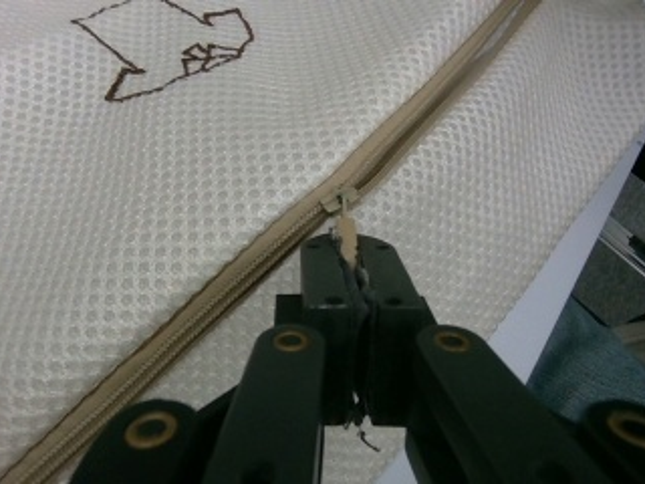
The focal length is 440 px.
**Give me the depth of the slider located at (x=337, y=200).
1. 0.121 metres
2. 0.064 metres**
1.

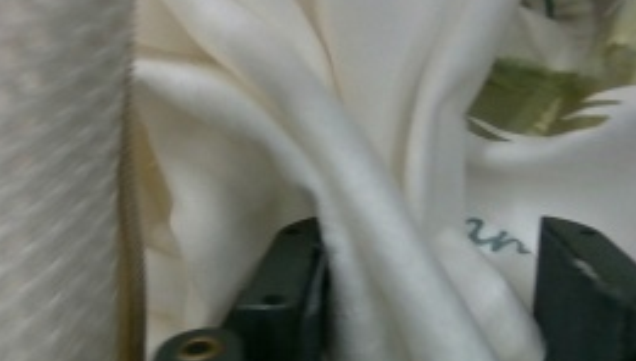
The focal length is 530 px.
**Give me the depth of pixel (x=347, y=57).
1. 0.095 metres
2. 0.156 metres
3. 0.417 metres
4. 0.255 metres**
1.

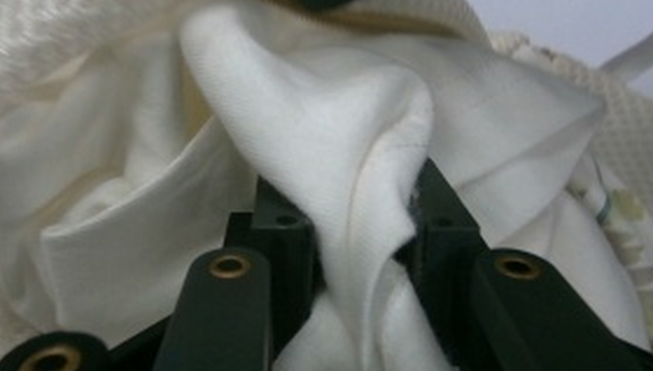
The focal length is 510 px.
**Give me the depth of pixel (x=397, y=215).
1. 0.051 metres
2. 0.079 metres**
2.

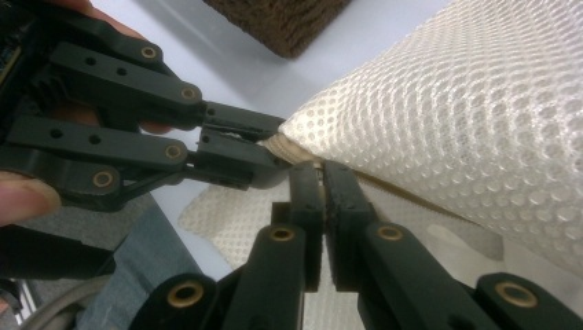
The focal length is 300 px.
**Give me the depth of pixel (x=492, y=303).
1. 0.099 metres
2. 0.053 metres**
2.

